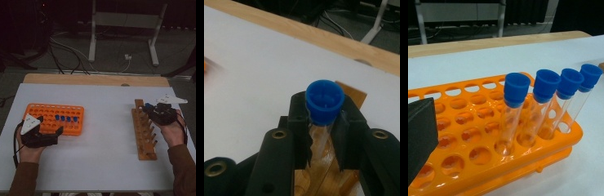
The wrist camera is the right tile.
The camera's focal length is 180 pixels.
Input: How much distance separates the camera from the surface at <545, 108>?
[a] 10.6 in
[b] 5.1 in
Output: [b] 5.1 in
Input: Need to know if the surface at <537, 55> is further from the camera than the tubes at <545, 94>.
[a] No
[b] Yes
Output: [b] Yes
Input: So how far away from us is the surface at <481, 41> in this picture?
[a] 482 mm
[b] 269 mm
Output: [a] 482 mm
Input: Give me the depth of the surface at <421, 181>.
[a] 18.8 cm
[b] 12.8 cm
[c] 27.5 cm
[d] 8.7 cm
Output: [b] 12.8 cm
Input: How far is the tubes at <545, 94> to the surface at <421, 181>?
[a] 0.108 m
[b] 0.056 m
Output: [a] 0.108 m
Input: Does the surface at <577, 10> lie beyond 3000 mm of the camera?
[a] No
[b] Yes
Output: [a] No
